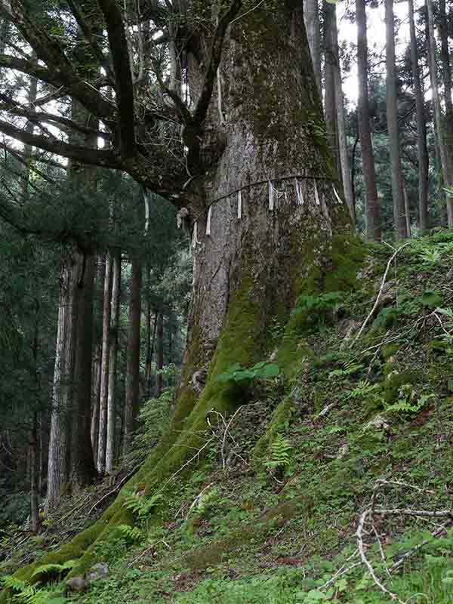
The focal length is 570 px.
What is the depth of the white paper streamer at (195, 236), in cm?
652.0
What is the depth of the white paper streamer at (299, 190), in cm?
607.4
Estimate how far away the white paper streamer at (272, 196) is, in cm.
602.7
